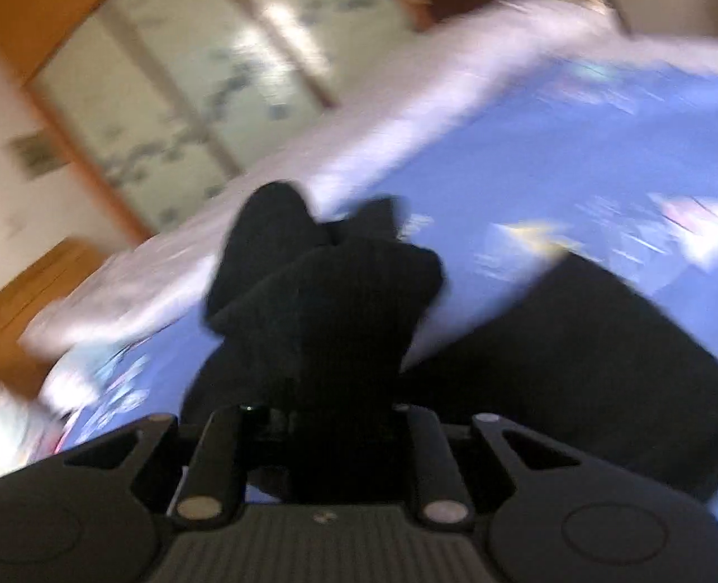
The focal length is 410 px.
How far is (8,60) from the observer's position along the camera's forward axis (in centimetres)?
161.4

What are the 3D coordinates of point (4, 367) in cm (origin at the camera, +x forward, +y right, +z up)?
(101.8, -119.0, -26.2)

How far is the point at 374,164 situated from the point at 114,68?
1959mm

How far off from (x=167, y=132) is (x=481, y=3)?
1.987 metres

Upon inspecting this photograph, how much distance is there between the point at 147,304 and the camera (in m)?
1.064

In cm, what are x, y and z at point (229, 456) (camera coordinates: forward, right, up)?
(7.1, -2.4, -3.1)

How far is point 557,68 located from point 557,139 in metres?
0.368

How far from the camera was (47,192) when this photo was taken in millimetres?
1729

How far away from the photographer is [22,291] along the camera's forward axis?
4.205 ft

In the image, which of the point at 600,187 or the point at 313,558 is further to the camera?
the point at 600,187

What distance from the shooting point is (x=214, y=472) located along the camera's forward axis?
65 millimetres

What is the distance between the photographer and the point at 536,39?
752 mm

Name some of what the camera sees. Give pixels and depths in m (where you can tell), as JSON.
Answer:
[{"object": "black pants", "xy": [326, 300]}, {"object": "cloth", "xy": [583, 356]}, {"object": "wooden headboard", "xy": [35, 289], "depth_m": 1.349}]

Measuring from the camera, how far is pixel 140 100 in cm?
192.3

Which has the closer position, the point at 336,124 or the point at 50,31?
the point at 336,124

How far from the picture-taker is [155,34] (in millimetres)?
1765

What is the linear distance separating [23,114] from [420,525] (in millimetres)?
2845

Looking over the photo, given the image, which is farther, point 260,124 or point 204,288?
point 260,124
